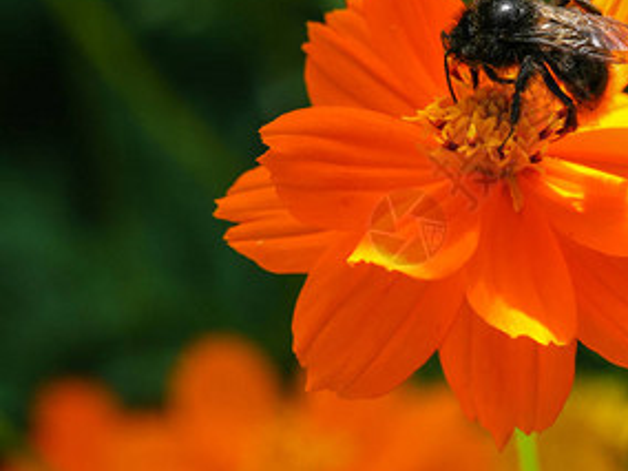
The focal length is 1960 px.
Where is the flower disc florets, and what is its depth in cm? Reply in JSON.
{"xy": [492, 131], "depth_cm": 18.5}
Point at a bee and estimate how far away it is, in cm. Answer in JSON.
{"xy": [542, 47], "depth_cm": 18.2}
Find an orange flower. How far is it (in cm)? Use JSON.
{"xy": [478, 208], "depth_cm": 17.9}
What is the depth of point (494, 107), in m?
0.187
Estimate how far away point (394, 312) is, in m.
0.164
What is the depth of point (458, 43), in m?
0.182
